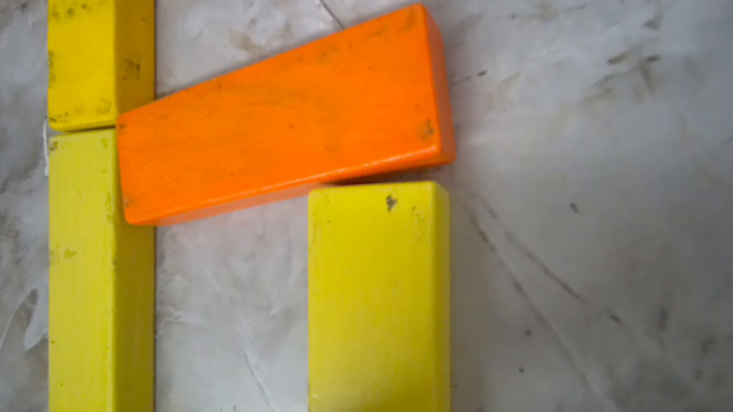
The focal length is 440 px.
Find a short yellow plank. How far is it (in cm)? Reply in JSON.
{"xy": [99, 249], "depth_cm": 12.3}
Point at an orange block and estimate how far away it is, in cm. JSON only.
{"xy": [338, 111], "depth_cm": 9.3}
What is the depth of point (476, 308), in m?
0.097
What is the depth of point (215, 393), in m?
0.126
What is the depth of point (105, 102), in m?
0.122
